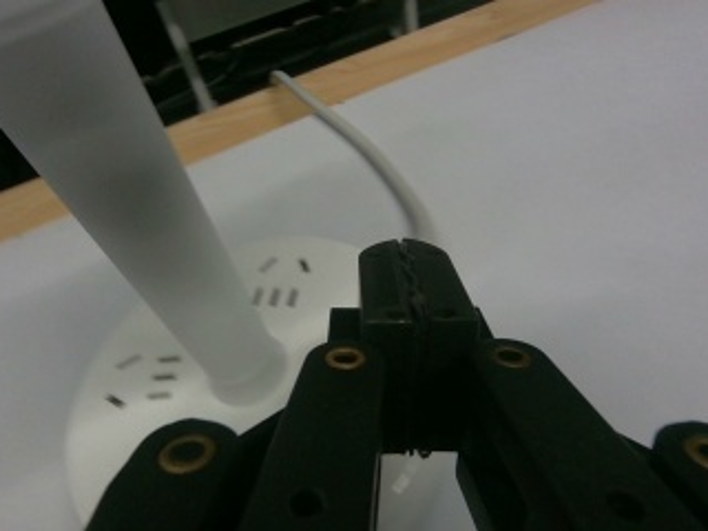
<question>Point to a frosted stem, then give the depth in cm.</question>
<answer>(140, 209), 9.0 centimetres</answer>
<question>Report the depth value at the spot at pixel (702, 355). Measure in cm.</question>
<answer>approx. 15.5 centimetres</answer>
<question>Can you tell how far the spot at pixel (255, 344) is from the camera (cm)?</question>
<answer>approx. 13.0 centimetres</answer>
